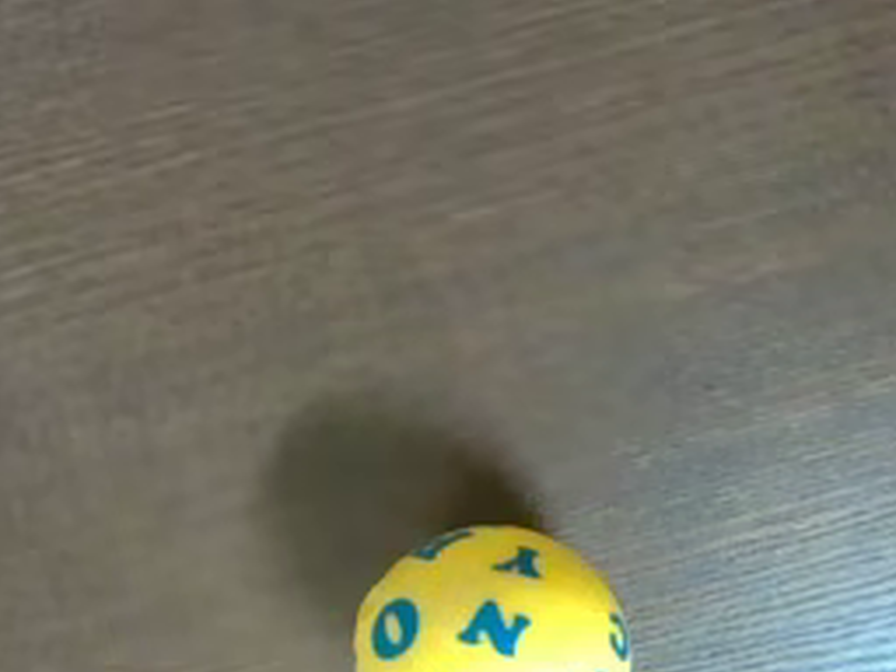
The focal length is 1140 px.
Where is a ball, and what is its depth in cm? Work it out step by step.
Position in the image: (495, 642)
Edges: (358, 666), (628, 666)
Size in the image = 628 - 358 = 270 px
Physical size: about 6.1 cm
Depth = focal length * physical size / size in the image = 1140 * 6.1 / 270 = 25.8 cm
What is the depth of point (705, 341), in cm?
30.3
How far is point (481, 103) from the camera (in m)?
0.291
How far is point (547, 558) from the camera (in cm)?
26.4
